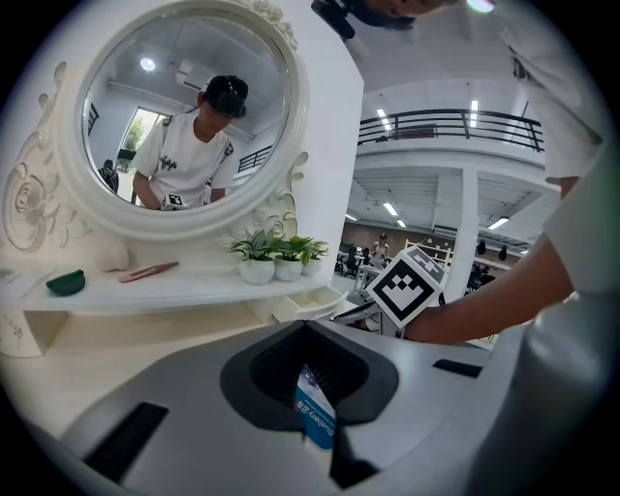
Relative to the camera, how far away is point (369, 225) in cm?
523.9

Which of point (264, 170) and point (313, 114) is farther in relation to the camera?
point (313, 114)

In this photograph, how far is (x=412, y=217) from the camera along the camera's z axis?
4.277 metres

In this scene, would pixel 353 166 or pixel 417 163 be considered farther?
pixel 417 163

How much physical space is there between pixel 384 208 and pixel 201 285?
5.025 metres

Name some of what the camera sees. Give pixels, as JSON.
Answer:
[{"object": "thin blueberry packet", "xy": [317, 416]}]

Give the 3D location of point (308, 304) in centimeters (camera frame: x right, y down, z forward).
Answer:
(0.3, 14.6, 36.0)

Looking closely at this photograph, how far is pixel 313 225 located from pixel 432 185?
11.512ft

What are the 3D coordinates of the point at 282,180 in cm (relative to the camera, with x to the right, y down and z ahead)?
(-6.1, -16.5, 33.8)

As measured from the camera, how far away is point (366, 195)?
397.2 centimetres

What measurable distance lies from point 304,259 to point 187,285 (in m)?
0.227

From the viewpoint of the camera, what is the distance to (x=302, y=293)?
0.333 metres

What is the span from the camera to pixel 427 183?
2436 mm

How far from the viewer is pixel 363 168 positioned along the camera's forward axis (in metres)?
2.468

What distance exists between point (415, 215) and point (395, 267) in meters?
5.345

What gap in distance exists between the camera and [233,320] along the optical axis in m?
0.251

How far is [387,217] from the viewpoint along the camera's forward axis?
478.4 cm

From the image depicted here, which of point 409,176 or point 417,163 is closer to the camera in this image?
point 417,163
